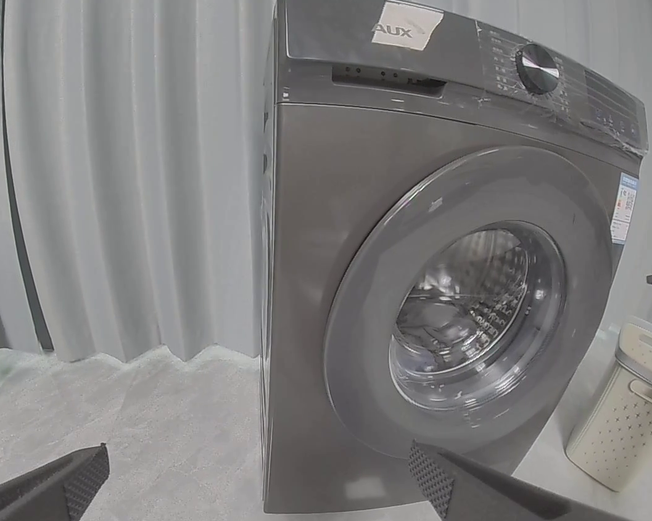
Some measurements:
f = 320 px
Is the spot at pixel [543, 224] nearer the camera than the spot at pixel [107, 274], or is it the reverse? Answer in a sentence.
The spot at pixel [543, 224] is nearer the lens.

Let me know the depth of the spot at pixel [110, 367]. Tell me briefly.
About 861 millimetres from the camera.

Depth of the spot at pixel [208, 484] from the viewer? Answer in a sentence.
The depth is 568 millimetres.

Tell me if the spot at pixel [187, 262] is nearer to the camera than 1100 millimetres.
Yes

Can you tell how far the spot at pixel [452, 110] is from the camera? Tell me briefly.
Approximately 326 millimetres.

